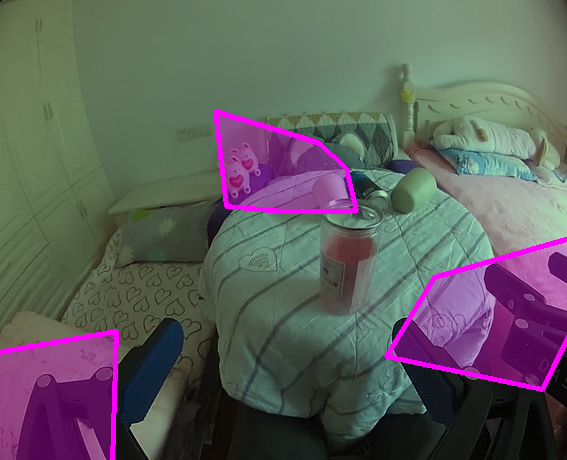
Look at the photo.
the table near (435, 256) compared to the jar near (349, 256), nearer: jar
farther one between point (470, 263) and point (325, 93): point (325, 93)
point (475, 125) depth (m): 0.99
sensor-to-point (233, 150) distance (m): 1.13
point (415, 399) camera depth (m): 0.29
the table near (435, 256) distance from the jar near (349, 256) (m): 0.21
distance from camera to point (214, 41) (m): 1.15
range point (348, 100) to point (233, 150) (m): 0.72
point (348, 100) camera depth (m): 1.28
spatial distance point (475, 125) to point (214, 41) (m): 1.55
